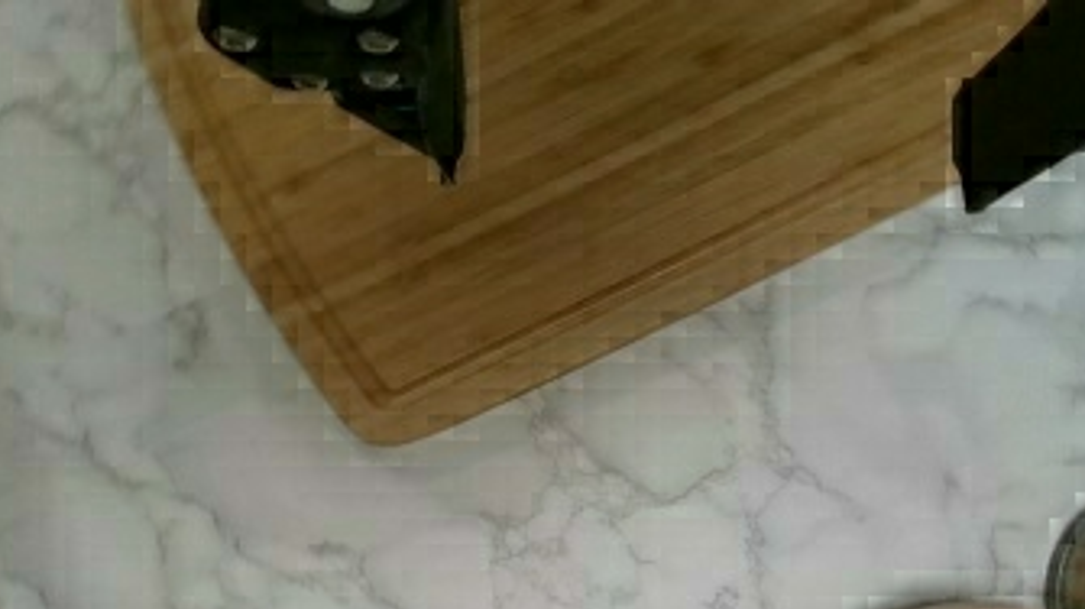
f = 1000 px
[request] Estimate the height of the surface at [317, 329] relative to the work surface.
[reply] It's 0.8 inches up.
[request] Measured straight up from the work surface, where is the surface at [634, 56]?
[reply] Its height is 0.9 inches.
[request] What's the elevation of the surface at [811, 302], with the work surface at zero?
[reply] Its height is 0.0 inches.
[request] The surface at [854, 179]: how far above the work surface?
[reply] Its height is 0.7 inches.
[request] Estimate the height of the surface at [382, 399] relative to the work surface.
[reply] It's 0.8 inches up.
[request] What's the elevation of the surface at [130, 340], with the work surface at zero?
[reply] Its height is 0.0 inches.
